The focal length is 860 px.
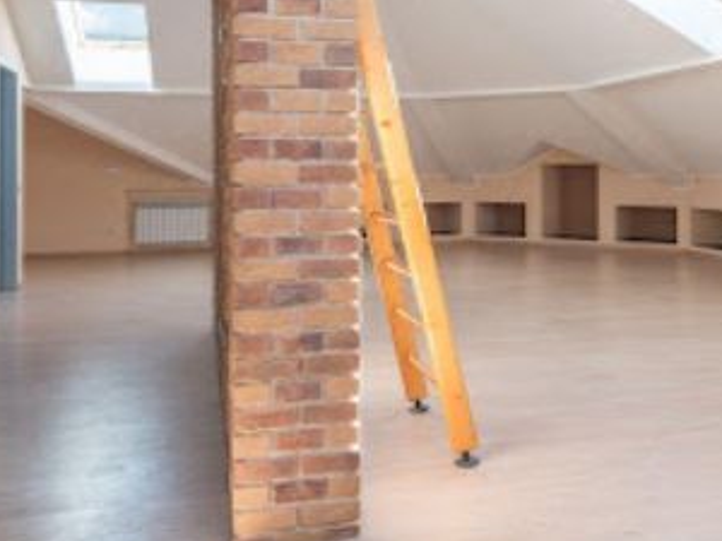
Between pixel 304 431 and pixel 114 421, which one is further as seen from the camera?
pixel 114 421

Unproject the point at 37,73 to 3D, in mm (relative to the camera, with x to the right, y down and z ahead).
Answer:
(-3536, -2210, 9721)

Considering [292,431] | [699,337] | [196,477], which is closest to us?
[292,431]

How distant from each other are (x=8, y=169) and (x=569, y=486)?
6.83m

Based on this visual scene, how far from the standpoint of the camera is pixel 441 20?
8921 mm

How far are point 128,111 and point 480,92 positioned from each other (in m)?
4.24

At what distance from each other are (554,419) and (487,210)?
949 cm

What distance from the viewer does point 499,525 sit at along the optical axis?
9.20 feet

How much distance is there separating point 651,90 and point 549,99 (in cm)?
158

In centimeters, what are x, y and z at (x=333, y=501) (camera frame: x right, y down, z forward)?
(-7, 69, 270)

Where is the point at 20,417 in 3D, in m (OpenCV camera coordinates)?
(-1.55, 0.66, 4.23)

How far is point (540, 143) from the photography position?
1120 cm

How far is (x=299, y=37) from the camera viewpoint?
250 cm

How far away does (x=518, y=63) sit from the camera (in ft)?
30.2

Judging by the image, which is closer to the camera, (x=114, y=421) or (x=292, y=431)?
(x=292, y=431)

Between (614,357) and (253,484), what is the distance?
3.12m

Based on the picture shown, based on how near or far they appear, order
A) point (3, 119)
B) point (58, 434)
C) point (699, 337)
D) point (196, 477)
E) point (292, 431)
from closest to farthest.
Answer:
point (292, 431), point (196, 477), point (58, 434), point (699, 337), point (3, 119)

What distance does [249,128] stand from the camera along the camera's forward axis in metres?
2.50

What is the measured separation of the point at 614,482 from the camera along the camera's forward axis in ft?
10.3

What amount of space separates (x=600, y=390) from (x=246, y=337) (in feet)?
8.00

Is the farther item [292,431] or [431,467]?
[431,467]

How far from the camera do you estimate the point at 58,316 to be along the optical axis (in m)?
7.10

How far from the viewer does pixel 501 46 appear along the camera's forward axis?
8.96m
